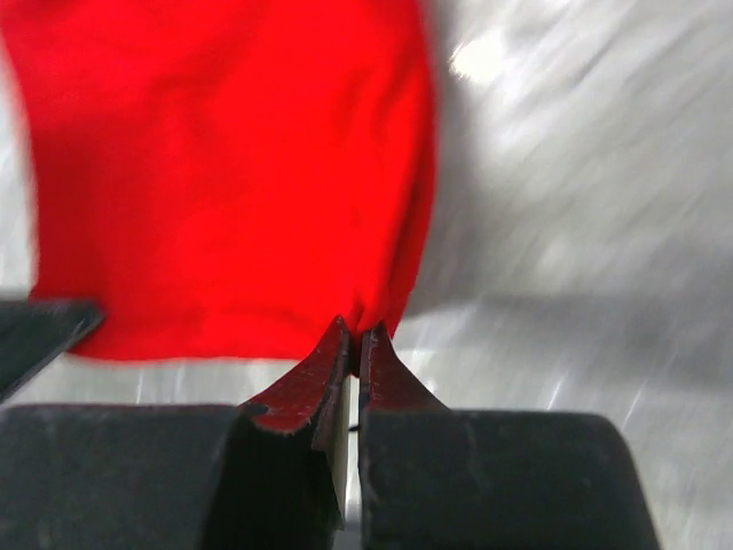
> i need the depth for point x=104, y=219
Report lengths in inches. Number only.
8.5
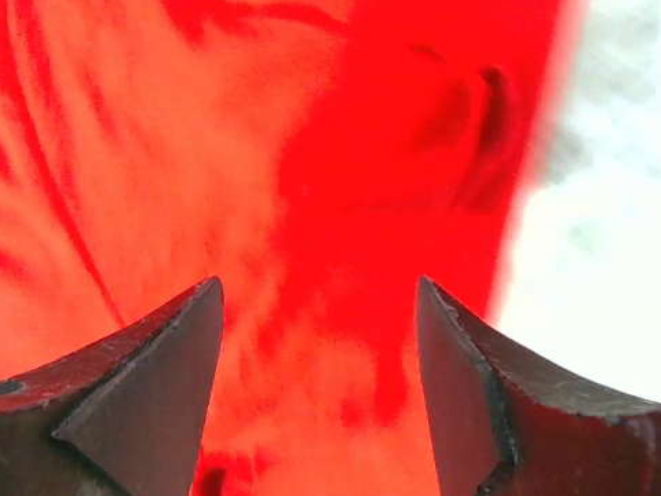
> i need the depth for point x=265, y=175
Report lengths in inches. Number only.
7.5
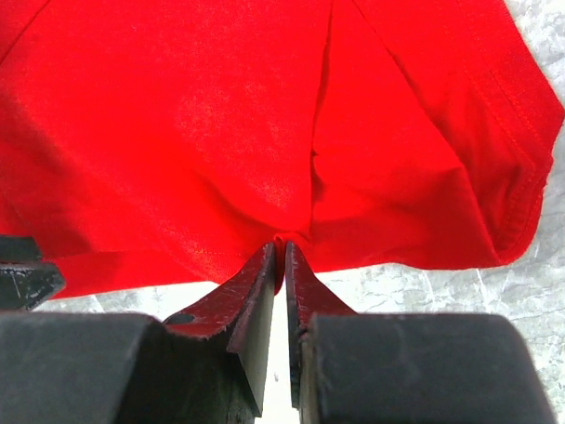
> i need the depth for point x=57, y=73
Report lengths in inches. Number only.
6.6
